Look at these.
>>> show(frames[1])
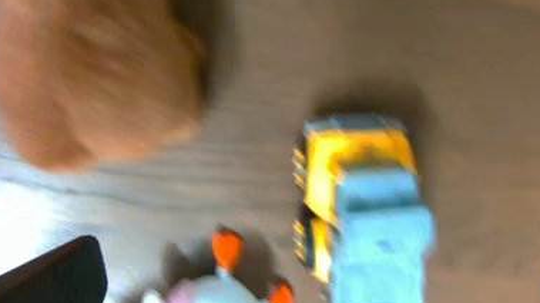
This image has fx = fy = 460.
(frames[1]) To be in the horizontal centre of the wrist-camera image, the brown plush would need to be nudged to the right.
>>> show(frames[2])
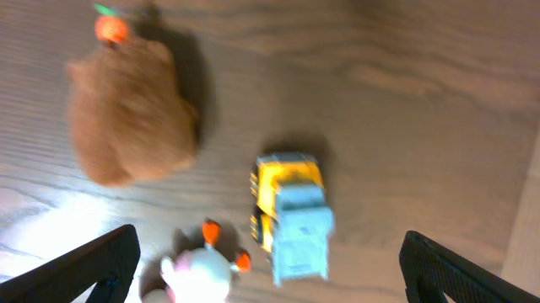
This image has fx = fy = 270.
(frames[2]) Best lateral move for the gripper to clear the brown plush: right.
